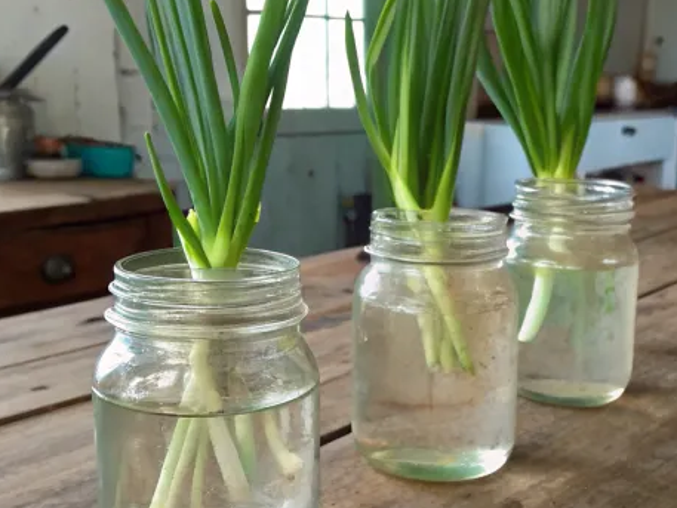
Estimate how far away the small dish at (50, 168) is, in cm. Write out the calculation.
Opposite edges: (26, 168), (82, 168)
True size ≈ 14.3 cm
Apparent size = 82 - 26 = 56 px
Focal length ≈ 980 px
Depth = focal length × true size / apparent size = 980 × 14.3 / 56 = 250.2 cm
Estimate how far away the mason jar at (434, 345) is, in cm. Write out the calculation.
Opposite edges: (451, 210), (446, 482)
True size ≈ 18.9 cm
Apparent size = √((451 - 446)² + (482 - 210)²) = 272 px
Depth = focal length × true size / apparent size = 980 × 18.9 / 272 = 68.1 cm
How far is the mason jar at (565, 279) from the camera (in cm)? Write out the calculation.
Opposite edges: (575, 178), (575, 406)
True size ≈ 19.3 cm
Apparent size = 406 - 178 = 228 px
Depth = focal length × true size / apparent size = 980 × 19.3 / 228 = 83.0 cm
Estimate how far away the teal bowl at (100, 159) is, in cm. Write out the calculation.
Opposite edges: (64, 155), (136, 160)
True size ≈ 19.1 cm
Apparent size = √((136 - 64)² + (160 - 155)²) = 72 px
Depth = focal length × true size / apparent size = 980 × 19.1 / 72 = 260.0 cm
